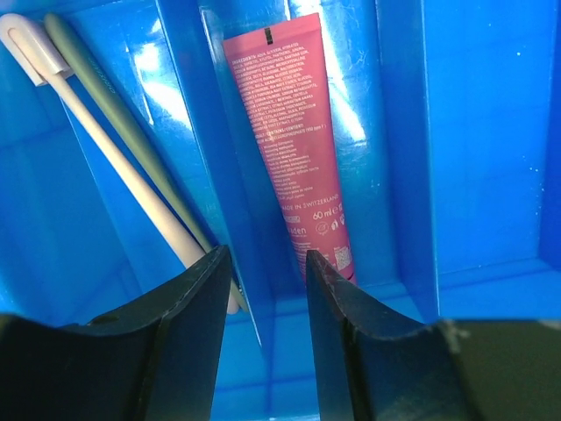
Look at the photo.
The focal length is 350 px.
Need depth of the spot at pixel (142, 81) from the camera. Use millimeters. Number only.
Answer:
167
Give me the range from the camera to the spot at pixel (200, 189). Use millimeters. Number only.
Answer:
189
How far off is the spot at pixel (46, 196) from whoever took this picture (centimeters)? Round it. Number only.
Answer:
16
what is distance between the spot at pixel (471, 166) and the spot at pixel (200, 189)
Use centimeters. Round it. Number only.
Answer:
15
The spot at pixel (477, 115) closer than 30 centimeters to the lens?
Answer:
Yes.
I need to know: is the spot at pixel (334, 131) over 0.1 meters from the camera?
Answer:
Yes.
